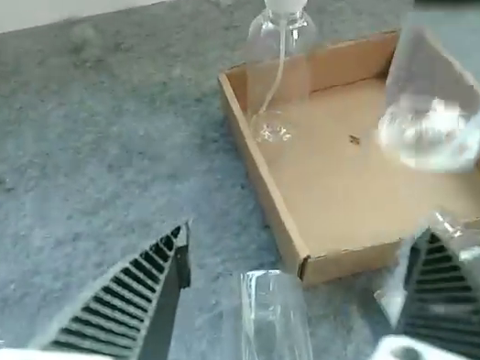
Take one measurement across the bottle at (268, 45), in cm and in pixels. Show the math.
Physical size ≈ 3.6 cm
Edges: (246, 43), (309, 51)
Apparent size = √((309 - 246)² + (51 - 43)²) = 64 px
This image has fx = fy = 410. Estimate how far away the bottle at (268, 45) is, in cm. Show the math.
Distance = focal length · physical size / apparent size = 410 · 3.6 / 64 = 23.1 cm
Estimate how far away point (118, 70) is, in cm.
36.1
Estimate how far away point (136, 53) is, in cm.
37.4
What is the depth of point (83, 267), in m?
0.250
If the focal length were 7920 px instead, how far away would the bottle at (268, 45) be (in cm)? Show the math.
Distance = focal length · physical size / apparent size = 7920 · 3.6 / 64 = 445.5 cm
